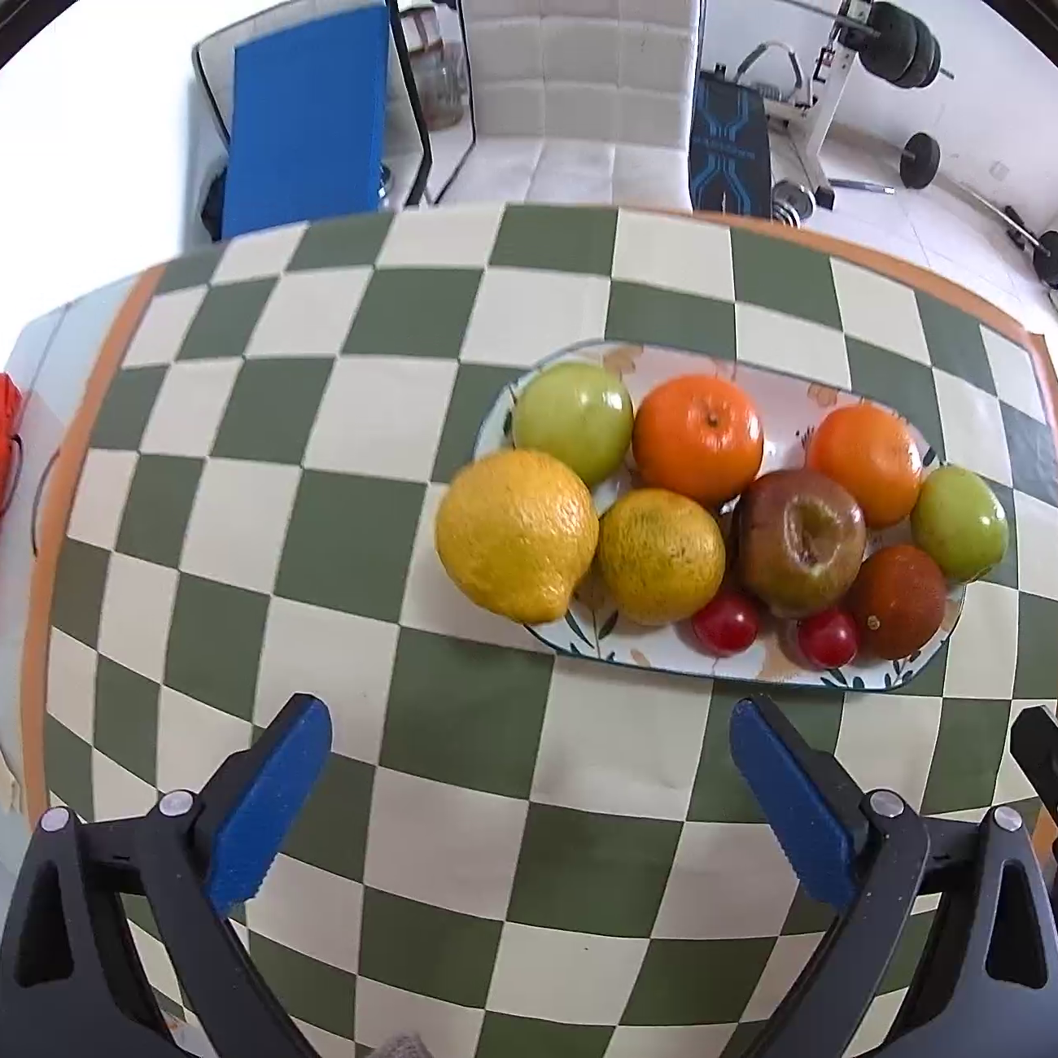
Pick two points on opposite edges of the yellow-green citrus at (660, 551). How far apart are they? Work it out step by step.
Physical size ≈ 5.5 cm
Edge pixels: (660, 489), (660, 626)
Size in the image = 626 - 489 = 137 px
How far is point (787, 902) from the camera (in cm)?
20.1
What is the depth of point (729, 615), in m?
0.200
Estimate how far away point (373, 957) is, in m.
0.211
